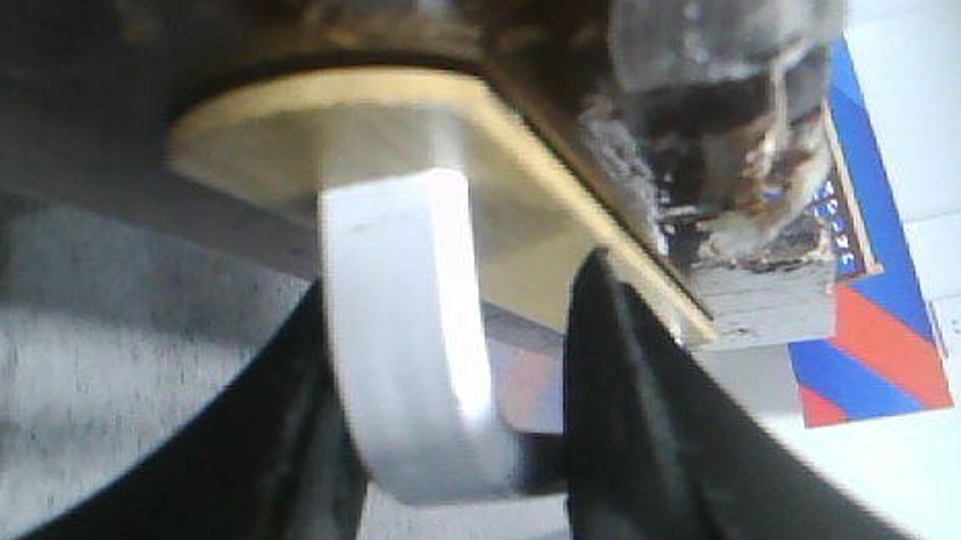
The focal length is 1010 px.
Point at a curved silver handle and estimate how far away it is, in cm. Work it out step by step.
Position in the image: (401, 306)
Opposite edges: (369, 180), (469, 501)
Span in the image = √((469 - 369)² + (501 - 180)²) = 336 px
Actual span ≈ 3.1 cm
Depth = focal length · actual span / span in the image = 1010 · 3.1 / 336 = 9.3 cm
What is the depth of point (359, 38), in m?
0.08
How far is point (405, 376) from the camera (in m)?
0.09
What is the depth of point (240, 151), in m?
0.09
